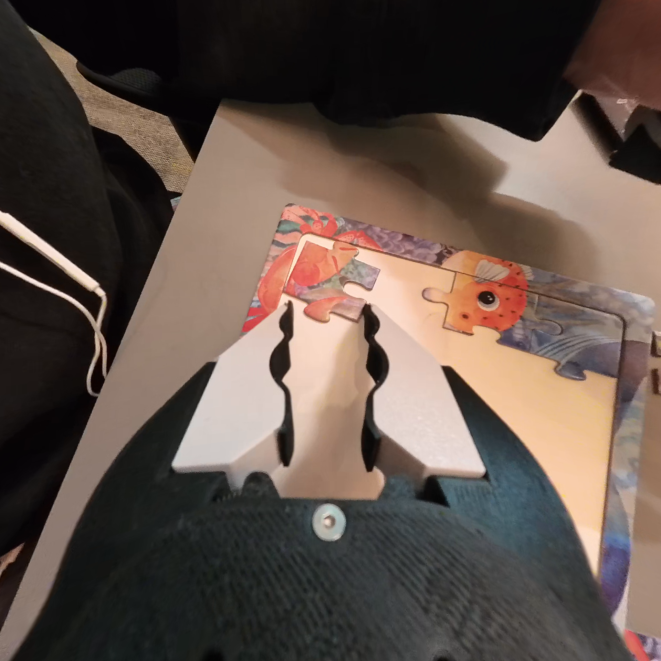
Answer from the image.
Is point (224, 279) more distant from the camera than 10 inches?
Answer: no
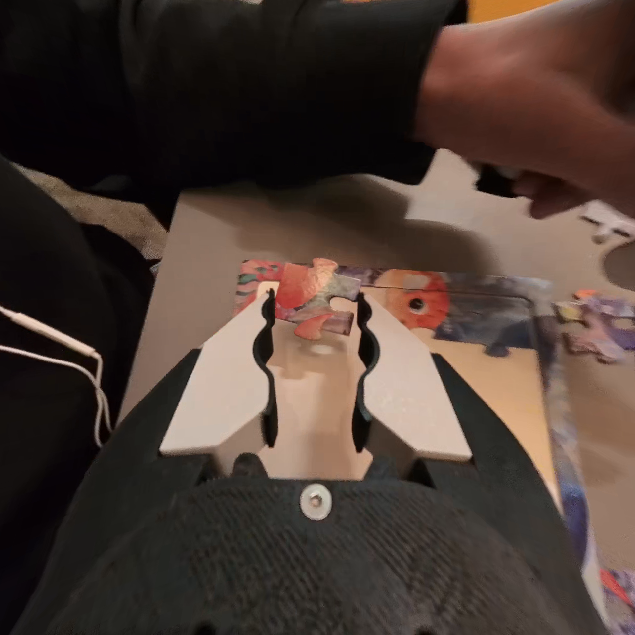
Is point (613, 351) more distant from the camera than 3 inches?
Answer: yes
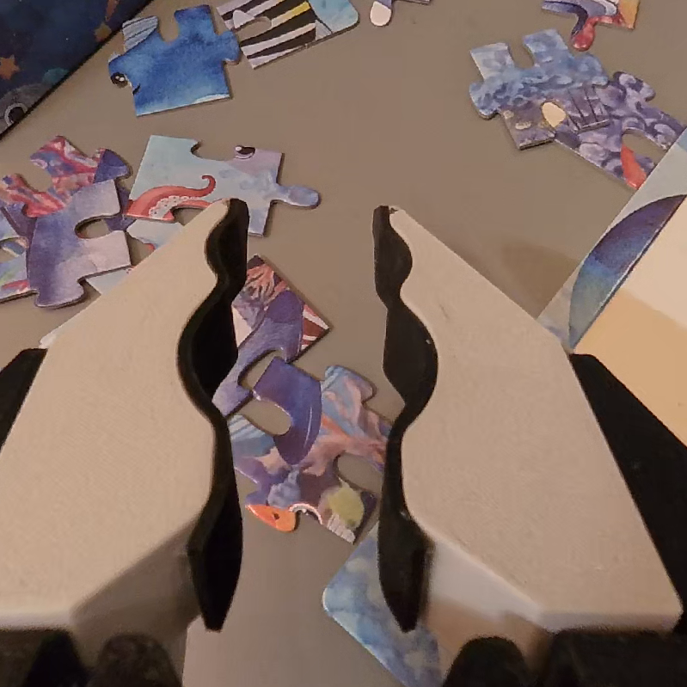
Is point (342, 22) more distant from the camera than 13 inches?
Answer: no
